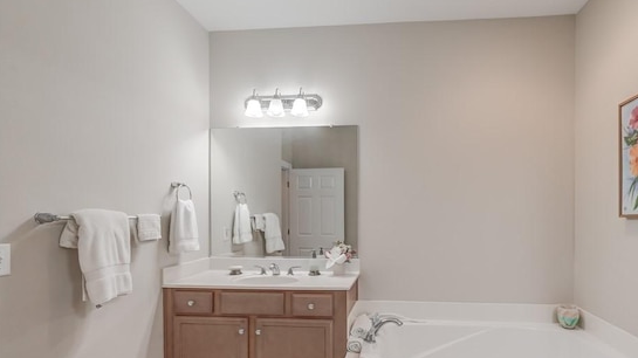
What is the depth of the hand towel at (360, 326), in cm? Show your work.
Opposite edges: (366, 313), (356, 338)
True span ≈ 17.2 cm
Span in pixels = sqrt((366 - 356)^2 + (338 - 313)^2) = 27 px
Focal length ≈ 360 px
Depth = focal length * true span / span in pixels = 360 * 17.2 / 27 = 229.3 cm
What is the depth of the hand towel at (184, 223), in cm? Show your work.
Opposite edges: (181, 199), (184, 251)
True span ≈ 33.4 cm
Span in pixels = sqrt((184 - 181)^2 + (251 - 199)^2) = 52 px
Depth = focal length * true span / span in pixels = 360 * 33.4 / 52 = 231.2 cm
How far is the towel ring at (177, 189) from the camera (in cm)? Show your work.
Opposite edges: (170, 186), (192, 192)
True span ≈ 15.2 cm
Span in pixels = sqrt((192 - 170)^2 + (192 - 186)^2) = 23 px
Depth = focal length * true span / span in pixels = 360 * 15.2 / 23 = 237.9 cm
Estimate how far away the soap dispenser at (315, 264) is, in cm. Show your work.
Opposite edges: (314, 249), (314, 276)
True span ≈ 20.1 cm
Span in pixels = 276 - 249 = 27 px
Depth = focal length * true span / span in pixels = 360 * 20.1 / 27 = 268.0 cm
